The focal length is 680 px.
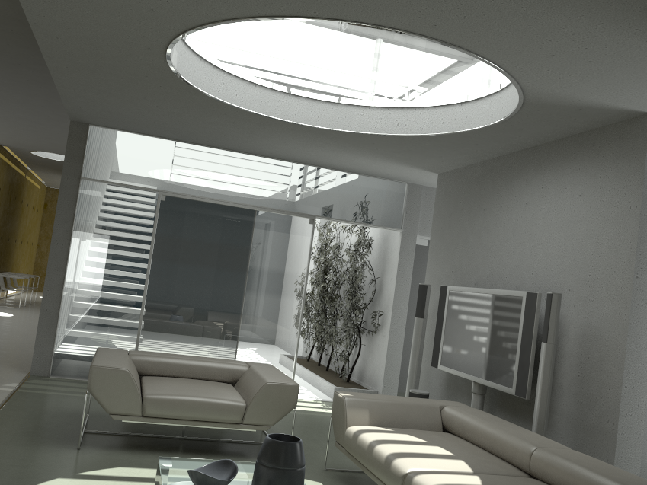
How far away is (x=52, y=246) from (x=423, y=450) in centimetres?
479

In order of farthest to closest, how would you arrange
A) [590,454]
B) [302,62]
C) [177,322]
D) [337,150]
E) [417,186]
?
[417,186]
[177,322]
[337,150]
[302,62]
[590,454]

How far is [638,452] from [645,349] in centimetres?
66

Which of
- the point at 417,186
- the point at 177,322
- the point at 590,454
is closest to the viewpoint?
the point at 590,454

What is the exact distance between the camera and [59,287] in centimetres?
709

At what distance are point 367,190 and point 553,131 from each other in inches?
126

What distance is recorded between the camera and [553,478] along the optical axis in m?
3.51

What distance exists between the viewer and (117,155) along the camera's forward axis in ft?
23.9

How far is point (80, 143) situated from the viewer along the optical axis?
7192mm

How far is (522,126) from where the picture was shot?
16.7ft

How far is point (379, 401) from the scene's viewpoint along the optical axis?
4.71m

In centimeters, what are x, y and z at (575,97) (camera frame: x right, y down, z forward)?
(160, -92, 430)

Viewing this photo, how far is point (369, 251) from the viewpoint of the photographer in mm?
8347

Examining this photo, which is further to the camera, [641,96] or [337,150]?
[337,150]

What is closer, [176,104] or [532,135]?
[532,135]

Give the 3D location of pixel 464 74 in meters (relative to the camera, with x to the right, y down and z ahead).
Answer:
(1.03, -1.23, 4.95)

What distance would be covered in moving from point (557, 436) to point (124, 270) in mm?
4667

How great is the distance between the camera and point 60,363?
7076 mm

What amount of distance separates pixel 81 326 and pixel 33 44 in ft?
9.51

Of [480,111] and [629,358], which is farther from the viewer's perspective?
[480,111]

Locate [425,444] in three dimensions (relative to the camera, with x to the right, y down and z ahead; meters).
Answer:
(0.62, 1.24, 4.13)

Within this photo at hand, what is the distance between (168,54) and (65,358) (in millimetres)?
3961

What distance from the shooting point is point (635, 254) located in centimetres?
433
